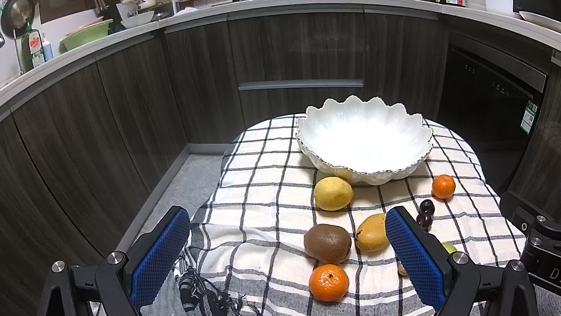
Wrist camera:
the lemon seen at x=332, y=192 est. width (centimetres): 6.2
farther one between the white scalloped bowl and the kiwi seen at x=327, y=243: white scalloped bowl
line length the white scalloped bowl seen at x=353, y=139 to the kiwi seen at x=327, y=243 (centimetres): 31.4
